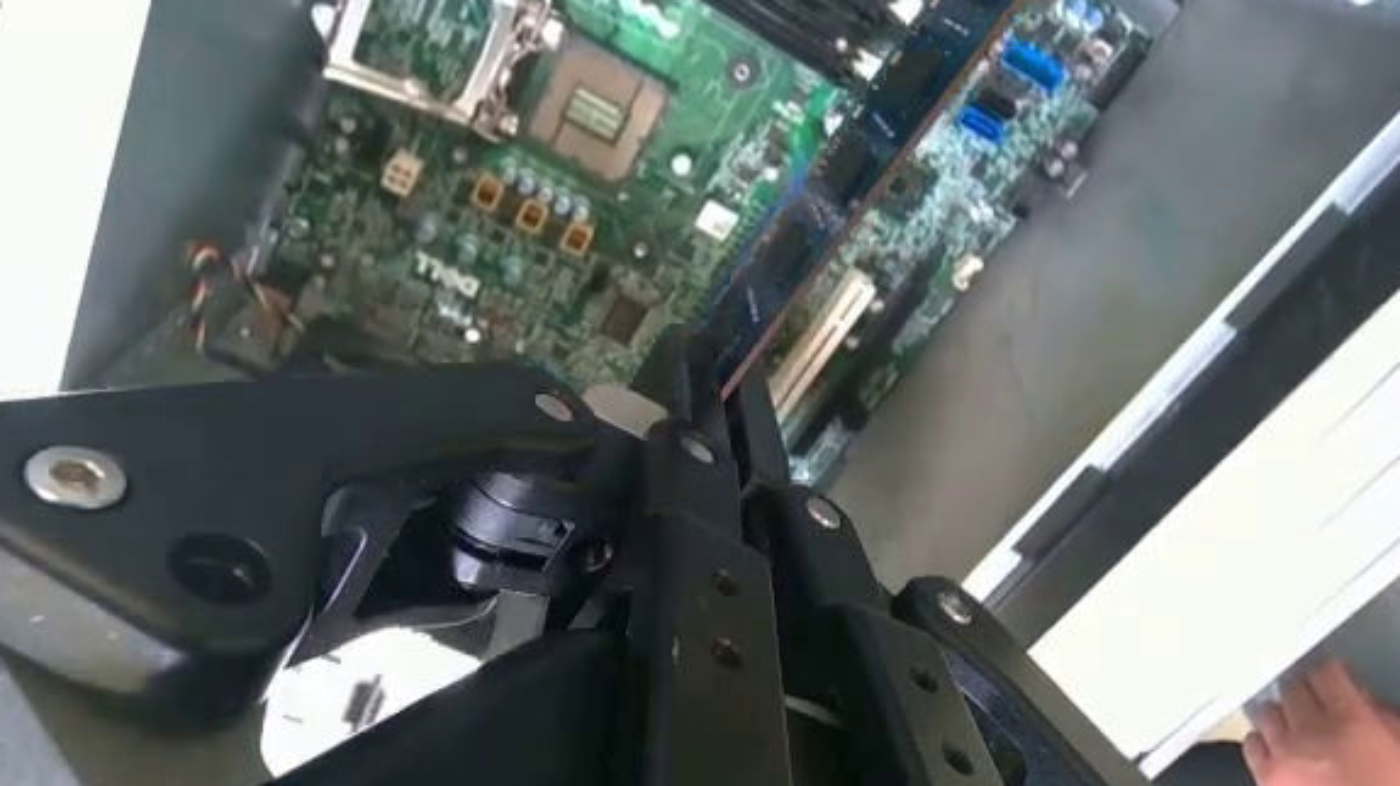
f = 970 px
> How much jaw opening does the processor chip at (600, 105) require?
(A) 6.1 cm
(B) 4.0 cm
B
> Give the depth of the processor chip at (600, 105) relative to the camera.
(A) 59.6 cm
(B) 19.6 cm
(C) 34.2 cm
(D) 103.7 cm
C
